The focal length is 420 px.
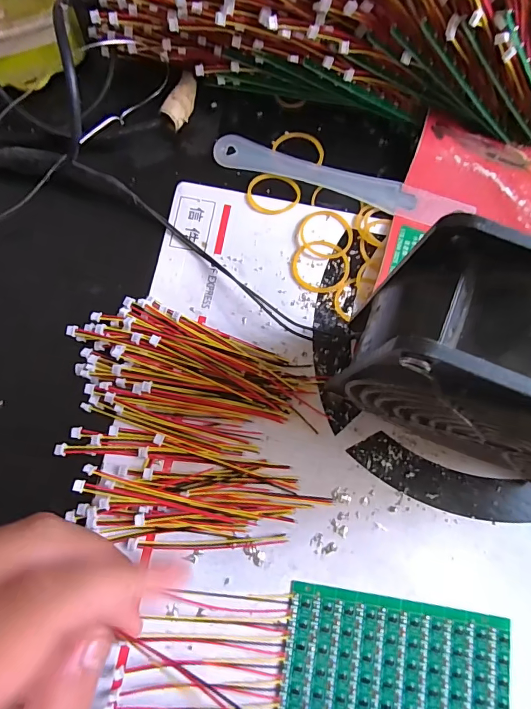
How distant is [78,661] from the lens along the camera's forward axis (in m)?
0.12

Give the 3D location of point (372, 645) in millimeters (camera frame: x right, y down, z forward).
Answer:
(48, 131, 189)

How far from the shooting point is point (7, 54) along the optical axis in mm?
231

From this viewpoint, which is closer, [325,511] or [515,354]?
[515,354]

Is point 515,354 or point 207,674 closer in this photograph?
point 515,354

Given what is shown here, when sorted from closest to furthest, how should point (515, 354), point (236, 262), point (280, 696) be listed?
1. point (515, 354)
2. point (280, 696)
3. point (236, 262)

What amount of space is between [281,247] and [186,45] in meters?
0.13

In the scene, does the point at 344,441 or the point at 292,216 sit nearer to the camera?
the point at 344,441

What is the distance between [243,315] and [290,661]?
0.536 ft

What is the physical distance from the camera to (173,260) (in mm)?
231

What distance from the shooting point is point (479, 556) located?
0.662 ft

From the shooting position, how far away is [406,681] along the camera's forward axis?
18.6cm

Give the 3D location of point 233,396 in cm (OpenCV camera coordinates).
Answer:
(-1.6, 2.0, 20.5)

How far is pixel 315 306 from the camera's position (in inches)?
8.90

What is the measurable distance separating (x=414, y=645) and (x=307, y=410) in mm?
115

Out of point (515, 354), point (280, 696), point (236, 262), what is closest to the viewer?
point (515, 354)

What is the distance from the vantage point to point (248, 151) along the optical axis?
24.8 centimetres

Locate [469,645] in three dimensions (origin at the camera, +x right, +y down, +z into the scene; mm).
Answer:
(92, 131, 190)

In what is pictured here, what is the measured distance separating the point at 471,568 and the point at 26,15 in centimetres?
37.3

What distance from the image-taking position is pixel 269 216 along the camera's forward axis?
0.774 ft

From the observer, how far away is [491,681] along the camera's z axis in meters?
0.19

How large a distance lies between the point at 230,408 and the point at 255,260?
83 millimetres

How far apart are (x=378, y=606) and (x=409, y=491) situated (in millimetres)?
54
